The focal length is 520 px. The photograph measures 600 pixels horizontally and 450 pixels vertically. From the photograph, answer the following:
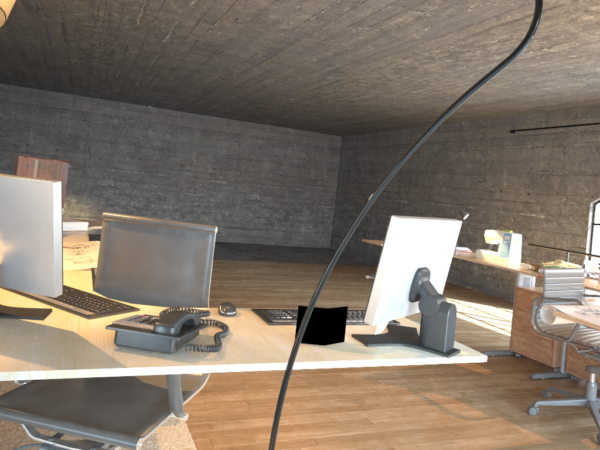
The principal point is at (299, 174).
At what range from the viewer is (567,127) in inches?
251

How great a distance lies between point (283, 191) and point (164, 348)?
1019 cm

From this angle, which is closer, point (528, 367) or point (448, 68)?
point (528, 367)

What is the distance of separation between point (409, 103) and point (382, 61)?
7.00ft

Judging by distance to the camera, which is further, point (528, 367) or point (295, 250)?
point (295, 250)

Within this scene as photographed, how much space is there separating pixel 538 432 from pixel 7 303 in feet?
8.87

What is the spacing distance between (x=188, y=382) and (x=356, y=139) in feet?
32.1

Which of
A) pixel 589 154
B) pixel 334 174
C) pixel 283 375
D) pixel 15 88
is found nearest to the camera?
pixel 283 375

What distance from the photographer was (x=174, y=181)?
1052cm

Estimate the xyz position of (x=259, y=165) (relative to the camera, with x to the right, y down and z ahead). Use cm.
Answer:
(-87, -20, 1122)

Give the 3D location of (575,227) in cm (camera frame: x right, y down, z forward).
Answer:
(326, 62, 611)

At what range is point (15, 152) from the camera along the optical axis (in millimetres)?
9412

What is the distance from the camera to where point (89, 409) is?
58.5 inches

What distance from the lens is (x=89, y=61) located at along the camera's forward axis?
6584 mm

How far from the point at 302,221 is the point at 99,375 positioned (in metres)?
10.5

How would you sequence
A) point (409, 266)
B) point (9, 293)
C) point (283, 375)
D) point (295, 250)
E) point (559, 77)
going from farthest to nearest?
1. point (295, 250)
2. point (559, 77)
3. point (283, 375)
4. point (9, 293)
5. point (409, 266)

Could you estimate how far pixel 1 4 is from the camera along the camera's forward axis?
6.16ft

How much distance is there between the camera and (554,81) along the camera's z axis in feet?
16.9

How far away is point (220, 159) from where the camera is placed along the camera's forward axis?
1088 centimetres

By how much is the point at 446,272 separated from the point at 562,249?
14.6 feet

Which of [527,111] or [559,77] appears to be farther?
[527,111]

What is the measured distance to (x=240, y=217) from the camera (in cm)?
1107

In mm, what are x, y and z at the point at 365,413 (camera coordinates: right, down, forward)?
(357, 1297, 2803)
